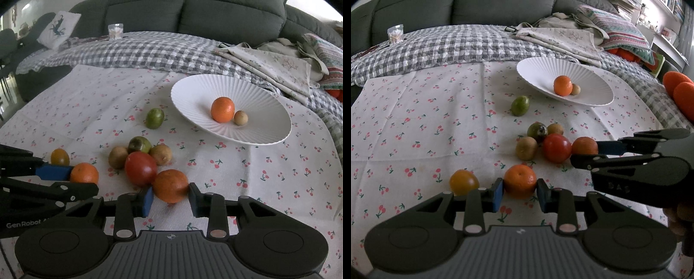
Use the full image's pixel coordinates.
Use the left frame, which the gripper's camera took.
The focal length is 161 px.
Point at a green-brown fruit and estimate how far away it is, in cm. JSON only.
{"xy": [139, 144], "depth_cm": 18.8}
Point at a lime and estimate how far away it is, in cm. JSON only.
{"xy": [154, 118], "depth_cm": 23.4}
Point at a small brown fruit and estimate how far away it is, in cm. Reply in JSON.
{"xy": [240, 117], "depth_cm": 24.2}
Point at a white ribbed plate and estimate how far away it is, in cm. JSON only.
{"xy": [192, 96], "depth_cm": 28.0}
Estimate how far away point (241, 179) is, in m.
0.19
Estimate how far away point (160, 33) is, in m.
0.71
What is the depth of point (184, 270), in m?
0.04
